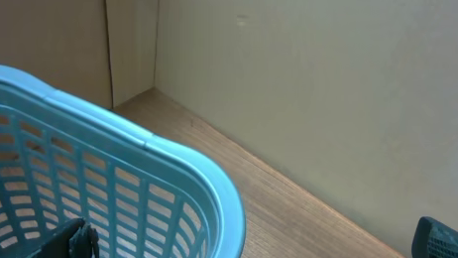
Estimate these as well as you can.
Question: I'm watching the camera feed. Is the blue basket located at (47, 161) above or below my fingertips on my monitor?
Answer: above

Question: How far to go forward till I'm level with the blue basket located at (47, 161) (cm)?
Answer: 19 cm

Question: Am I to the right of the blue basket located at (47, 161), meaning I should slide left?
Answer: yes

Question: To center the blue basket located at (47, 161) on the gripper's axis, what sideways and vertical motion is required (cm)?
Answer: 20 cm left and 10 cm down

